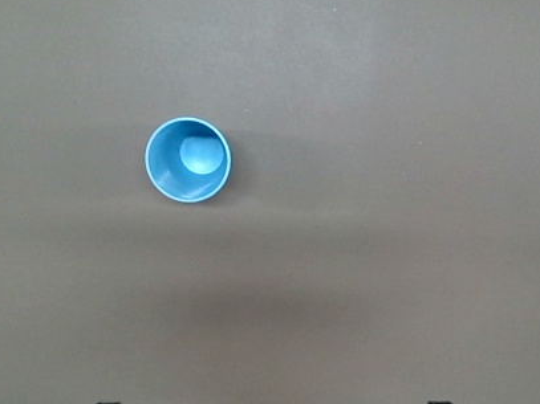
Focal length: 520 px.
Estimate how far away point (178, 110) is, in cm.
56.2
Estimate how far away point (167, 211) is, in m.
0.586
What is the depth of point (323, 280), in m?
0.619
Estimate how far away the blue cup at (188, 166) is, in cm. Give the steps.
True span ≈ 8.9 cm
Endpoints: (188, 117), (188, 202)
Span in pixels = 202 − 117 = 85 px
Distance from the camera = focal length × true span ÷ span in pixels = 520 × 8.9 ÷ 85 = 54.4 cm
